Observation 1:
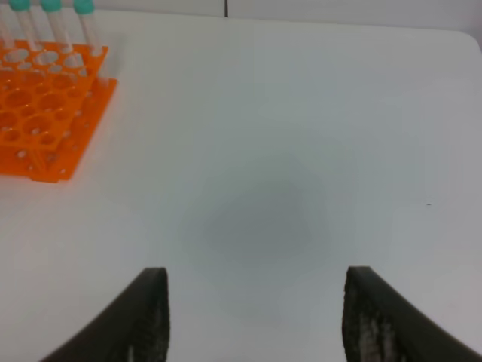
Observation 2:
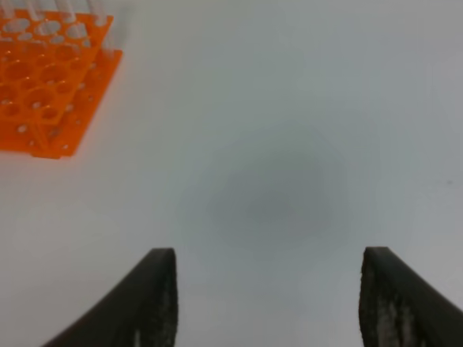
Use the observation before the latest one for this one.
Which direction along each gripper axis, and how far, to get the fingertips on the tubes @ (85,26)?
6.0 inches left; 1.5 inches up; 16.1 inches forward
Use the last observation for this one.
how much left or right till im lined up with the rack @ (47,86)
7.1 inches left
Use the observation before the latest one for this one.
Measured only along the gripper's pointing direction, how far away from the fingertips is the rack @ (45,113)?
13.5 inches
